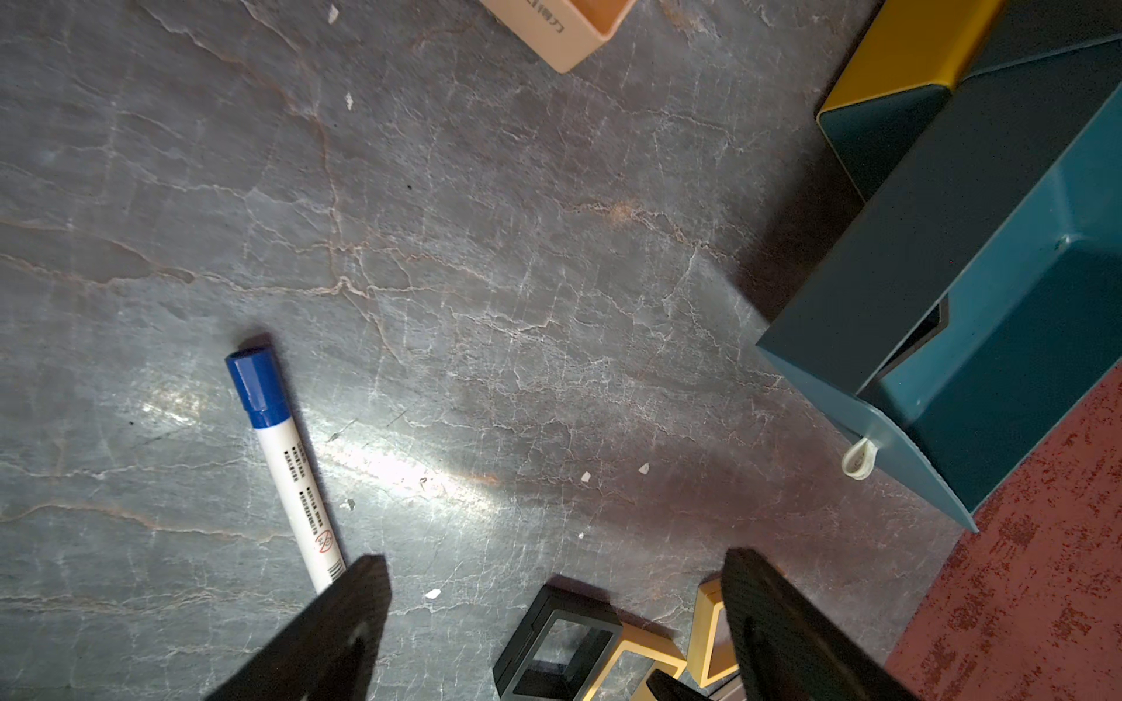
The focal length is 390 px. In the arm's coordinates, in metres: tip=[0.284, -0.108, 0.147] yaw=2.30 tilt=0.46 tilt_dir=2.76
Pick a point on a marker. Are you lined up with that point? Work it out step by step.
Marker: pixel (255, 373)
Where the gripper would land: (454, 381)
Offset right in the image ≈ -0.084 m
Offset up in the image ≈ 0.020 m
Image right, in the arm's axes = (cos(yaw), sin(yaw)) = (cos(2.30), sin(2.30)) = (-0.666, 0.746)
Image up, in the arm's axes = (-sin(yaw), cos(yaw)) = (-0.746, -0.666)
Move = offset right * image right + offset up * image up = -0.084 * (-0.666, 0.746) + 0.020 * (-0.746, -0.666) = (0.041, -0.076) m
Goal = tip + move = (0.284, -0.108) + (0.041, -0.076) = (0.325, -0.184) m
Length of the move = sqrt(0.041^2 + (-0.076)^2) = 0.086 m
Lined up (within 0.02 m)? 0.086 >= 0.02, so no
